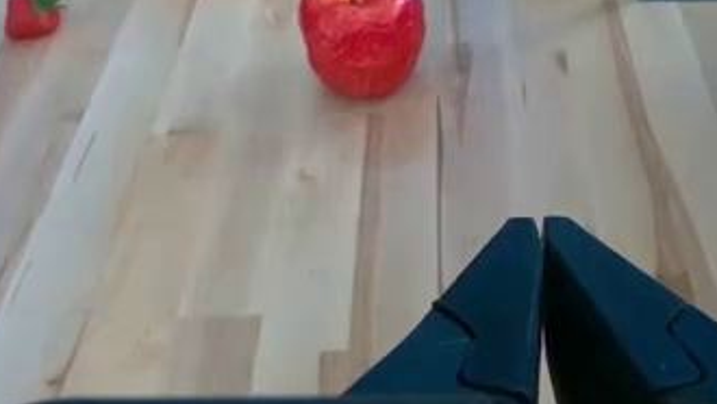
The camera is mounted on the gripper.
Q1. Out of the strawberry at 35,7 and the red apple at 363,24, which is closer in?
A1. the red apple

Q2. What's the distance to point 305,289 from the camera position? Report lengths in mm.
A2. 377 millimeters

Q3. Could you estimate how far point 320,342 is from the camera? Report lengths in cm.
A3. 35.9 centimeters

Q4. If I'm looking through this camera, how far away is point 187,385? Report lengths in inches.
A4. 14.0 inches

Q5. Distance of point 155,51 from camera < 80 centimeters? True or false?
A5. true

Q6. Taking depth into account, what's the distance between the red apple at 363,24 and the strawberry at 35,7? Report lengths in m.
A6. 0.252 meters

